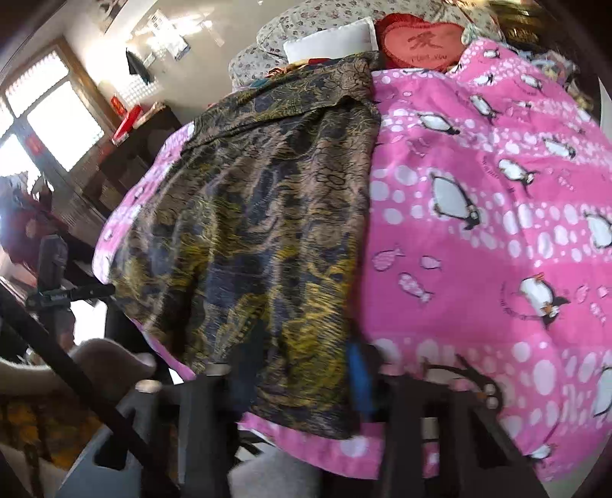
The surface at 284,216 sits 0.19 m from the camera.
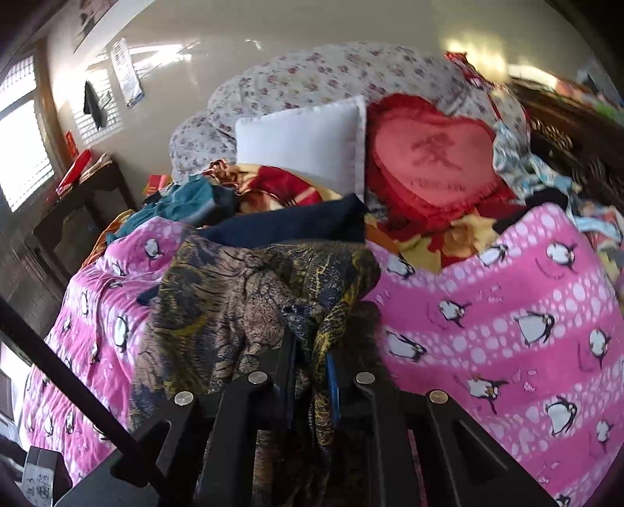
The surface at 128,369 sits 0.23 m from the camera.
